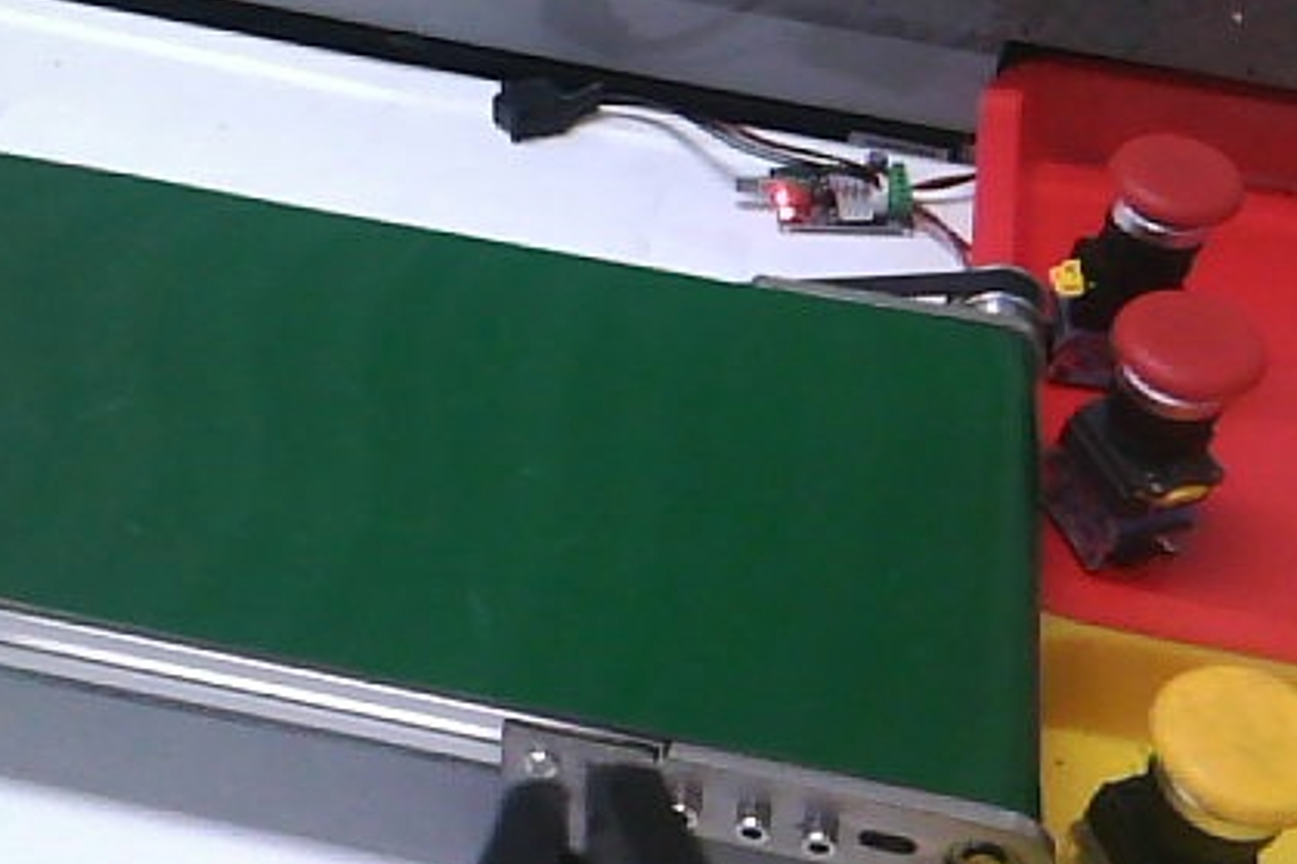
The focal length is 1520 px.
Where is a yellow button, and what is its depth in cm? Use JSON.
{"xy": [1249, 754], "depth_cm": 30.6}
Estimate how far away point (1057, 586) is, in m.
0.399
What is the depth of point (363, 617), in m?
0.328
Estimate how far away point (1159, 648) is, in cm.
38.4
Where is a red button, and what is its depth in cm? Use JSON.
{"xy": [1174, 181], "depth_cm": 43.0}
